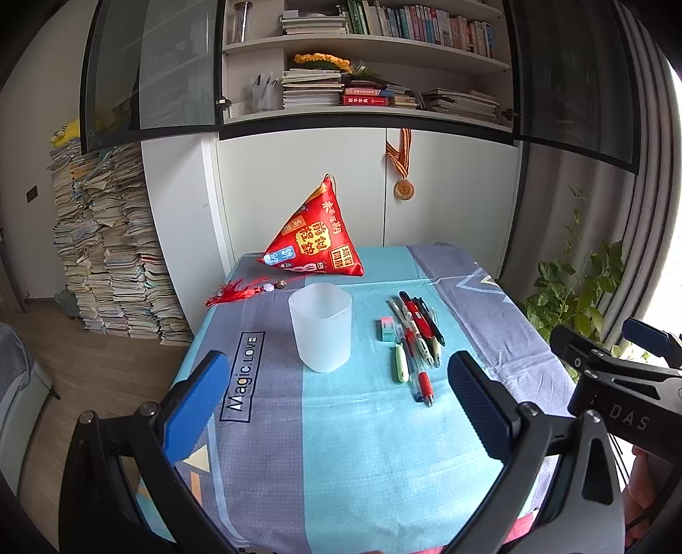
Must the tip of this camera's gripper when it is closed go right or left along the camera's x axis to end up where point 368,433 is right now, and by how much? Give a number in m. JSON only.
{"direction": "right", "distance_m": 0.029}

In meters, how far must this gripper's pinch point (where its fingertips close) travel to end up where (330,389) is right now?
0.201

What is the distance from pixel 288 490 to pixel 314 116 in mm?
834

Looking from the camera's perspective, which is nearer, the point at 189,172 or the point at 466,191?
the point at 189,172

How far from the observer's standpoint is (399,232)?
33.73 inches

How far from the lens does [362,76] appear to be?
0.720 m

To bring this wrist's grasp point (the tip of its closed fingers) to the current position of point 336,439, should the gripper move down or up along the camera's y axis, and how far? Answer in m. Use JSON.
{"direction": "down", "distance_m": 0.137}

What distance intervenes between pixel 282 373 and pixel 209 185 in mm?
624

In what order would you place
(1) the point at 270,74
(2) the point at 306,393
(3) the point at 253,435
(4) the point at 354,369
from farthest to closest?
(1) the point at 270,74, (4) the point at 354,369, (2) the point at 306,393, (3) the point at 253,435

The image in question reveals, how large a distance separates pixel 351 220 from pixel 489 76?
870 millimetres

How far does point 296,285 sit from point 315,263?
58 millimetres

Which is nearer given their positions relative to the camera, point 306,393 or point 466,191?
point 306,393

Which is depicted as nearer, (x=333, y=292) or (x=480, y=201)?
(x=333, y=292)

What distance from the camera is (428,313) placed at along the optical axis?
40.9cm

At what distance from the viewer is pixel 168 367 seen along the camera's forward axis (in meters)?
0.915

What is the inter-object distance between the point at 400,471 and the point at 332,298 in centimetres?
22.4

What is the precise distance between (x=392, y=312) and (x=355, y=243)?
1.538ft

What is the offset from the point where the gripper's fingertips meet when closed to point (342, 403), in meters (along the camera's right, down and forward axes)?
(0.000, 0.112, 0.153)

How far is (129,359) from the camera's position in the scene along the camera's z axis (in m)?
0.907

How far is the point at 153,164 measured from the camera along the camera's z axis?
0.595 m

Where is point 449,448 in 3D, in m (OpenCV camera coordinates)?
(0.116, 0.183, 0.222)

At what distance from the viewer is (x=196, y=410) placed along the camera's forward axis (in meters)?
0.075

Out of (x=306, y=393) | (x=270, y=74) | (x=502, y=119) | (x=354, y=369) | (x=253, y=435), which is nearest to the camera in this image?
(x=253, y=435)

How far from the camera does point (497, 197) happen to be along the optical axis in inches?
31.87

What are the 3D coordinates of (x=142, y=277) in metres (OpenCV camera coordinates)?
(-0.857, -0.004, 0.882)

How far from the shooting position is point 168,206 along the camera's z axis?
26.43 inches

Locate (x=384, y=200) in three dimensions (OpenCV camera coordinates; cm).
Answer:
(13.2, -24.8, 79.6)
